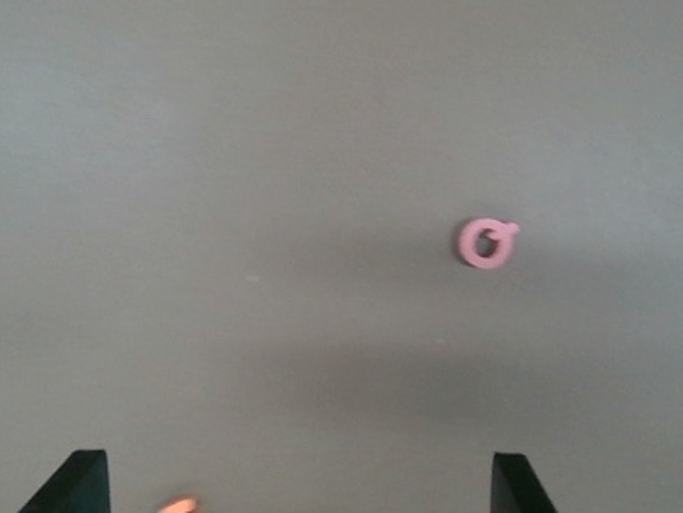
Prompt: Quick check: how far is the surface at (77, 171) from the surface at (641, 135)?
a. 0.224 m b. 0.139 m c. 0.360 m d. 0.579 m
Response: c

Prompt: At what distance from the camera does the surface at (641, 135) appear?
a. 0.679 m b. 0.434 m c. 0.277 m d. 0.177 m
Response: b

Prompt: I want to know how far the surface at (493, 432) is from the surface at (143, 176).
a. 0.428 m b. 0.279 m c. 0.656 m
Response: b

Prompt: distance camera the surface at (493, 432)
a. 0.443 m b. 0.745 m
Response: a

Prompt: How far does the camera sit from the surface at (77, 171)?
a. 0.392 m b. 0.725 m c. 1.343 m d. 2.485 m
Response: a

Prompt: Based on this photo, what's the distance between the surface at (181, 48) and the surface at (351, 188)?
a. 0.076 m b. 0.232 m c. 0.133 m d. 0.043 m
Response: c

